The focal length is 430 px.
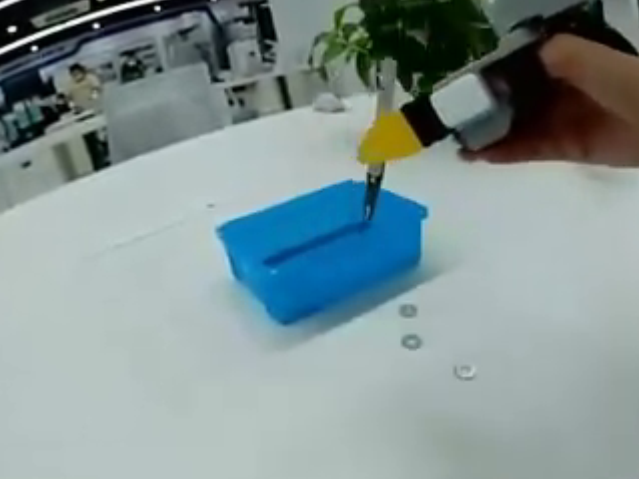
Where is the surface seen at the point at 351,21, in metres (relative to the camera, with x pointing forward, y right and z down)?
(0.772, 0.086, -0.435)

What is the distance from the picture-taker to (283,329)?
0.343 m

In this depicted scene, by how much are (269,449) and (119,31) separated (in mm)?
5429

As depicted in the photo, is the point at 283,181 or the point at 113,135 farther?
the point at 113,135

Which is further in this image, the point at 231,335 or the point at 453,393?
the point at 231,335

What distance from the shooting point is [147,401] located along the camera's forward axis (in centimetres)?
28.0

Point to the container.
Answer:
(323, 247)

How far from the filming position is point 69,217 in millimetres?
709

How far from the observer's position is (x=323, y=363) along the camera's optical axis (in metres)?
0.303

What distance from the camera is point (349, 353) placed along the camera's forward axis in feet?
1.013

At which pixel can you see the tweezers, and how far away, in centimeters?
[373, 189], 28.6 centimeters

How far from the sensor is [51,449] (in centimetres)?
23.6

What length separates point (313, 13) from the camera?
9.889ft

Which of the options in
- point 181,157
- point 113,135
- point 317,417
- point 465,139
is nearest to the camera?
point 465,139

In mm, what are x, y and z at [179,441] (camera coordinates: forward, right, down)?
(246, -89, 134)

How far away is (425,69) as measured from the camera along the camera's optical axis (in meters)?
0.692

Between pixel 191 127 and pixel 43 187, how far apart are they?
135.3cm

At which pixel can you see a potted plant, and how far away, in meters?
(415,21), 0.639 meters

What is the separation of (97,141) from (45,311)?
2986mm

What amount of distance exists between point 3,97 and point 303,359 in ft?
17.862
